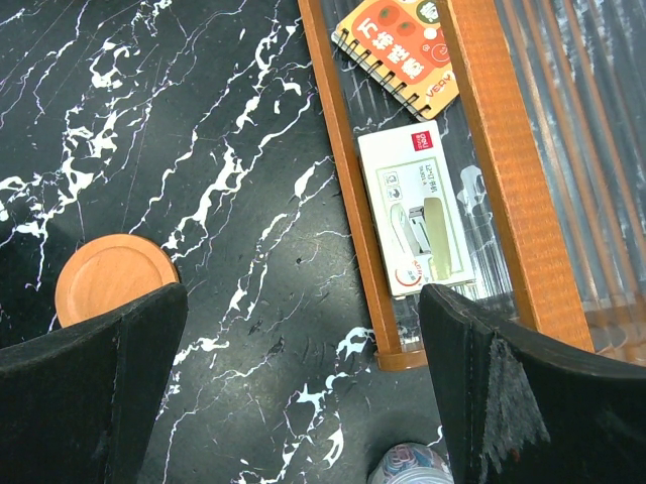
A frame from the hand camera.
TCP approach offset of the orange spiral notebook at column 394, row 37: 228 millimeters
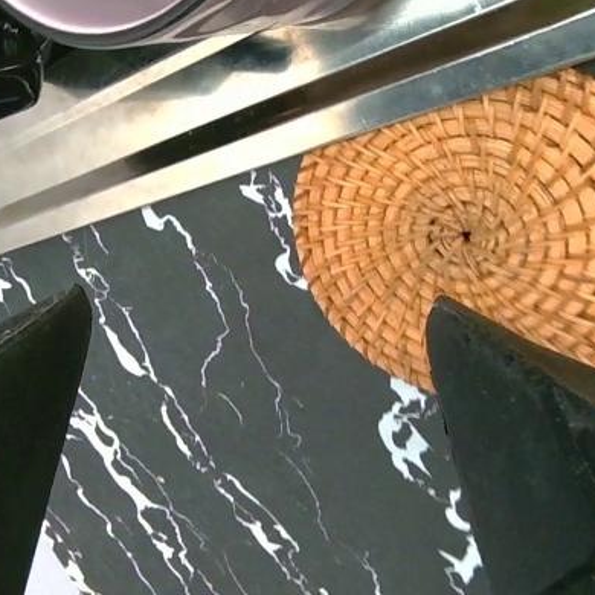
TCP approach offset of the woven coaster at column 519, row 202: 31 millimeters
